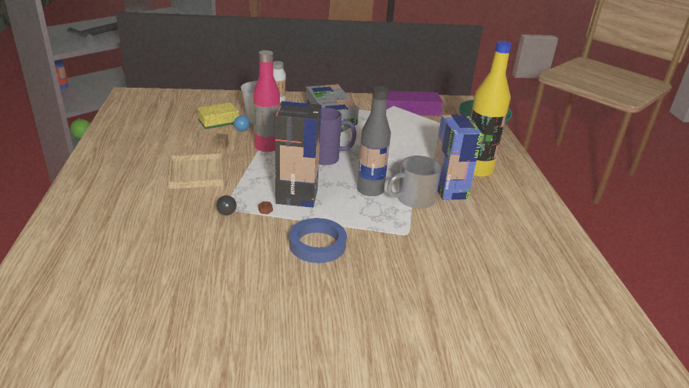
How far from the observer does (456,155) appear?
117.1cm

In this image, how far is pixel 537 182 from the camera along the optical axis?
1316mm

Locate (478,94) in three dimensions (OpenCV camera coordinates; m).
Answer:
(0.292, -0.217, 1.244)

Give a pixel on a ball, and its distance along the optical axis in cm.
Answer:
(226, 205), 110.2 cm

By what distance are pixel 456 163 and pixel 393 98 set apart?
1.449 feet

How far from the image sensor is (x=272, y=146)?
1.350m

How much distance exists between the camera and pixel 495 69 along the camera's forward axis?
3.978ft

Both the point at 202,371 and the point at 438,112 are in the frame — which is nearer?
the point at 202,371

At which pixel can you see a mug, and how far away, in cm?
(332, 136), 128.2 cm

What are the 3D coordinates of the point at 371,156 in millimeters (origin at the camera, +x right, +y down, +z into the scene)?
(54, -76, 1168)

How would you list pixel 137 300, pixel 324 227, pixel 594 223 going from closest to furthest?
pixel 137 300 → pixel 324 227 → pixel 594 223

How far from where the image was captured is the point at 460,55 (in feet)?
6.025

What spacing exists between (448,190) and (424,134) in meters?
0.252

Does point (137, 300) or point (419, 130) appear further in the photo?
point (419, 130)

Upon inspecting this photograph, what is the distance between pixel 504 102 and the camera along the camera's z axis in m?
1.230

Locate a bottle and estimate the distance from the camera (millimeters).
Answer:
[374,146], 1154 millimeters

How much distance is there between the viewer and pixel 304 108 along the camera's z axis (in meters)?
1.097

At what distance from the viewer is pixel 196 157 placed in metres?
1.296

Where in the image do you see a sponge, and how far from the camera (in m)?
[218, 115], 1.433 m

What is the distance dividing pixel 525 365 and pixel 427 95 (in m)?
0.917

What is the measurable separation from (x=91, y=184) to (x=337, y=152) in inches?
20.99
